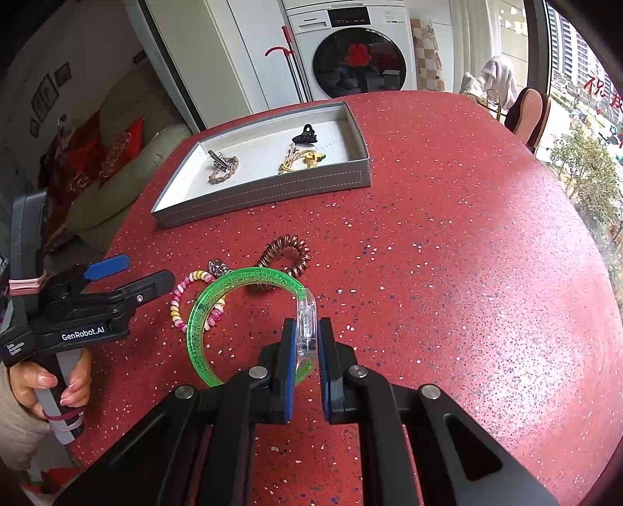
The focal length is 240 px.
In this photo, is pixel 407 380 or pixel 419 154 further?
pixel 419 154

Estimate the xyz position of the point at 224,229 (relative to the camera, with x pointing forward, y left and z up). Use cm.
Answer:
(26.8, 9.4, 4.2)

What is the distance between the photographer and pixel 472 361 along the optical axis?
0.13 metres

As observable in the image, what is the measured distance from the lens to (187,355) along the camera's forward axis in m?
0.19

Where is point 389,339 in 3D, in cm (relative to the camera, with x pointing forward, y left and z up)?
(15.8, -6.0, -5.3)

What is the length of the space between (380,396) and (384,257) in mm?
151

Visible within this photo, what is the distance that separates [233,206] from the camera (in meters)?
0.27

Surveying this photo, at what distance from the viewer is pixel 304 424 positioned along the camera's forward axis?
13.9 cm

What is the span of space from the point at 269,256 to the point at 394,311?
0.377 feet

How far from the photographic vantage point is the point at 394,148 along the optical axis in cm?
28.3

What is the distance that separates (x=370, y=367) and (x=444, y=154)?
0.28m

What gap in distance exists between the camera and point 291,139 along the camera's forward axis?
0.33m

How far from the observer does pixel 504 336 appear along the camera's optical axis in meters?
0.13

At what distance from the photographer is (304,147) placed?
0.32 metres

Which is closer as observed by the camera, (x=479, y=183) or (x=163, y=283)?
(x=163, y=283)

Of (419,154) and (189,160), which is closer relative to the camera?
(419,154)

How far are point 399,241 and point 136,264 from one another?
34.4 centimetres
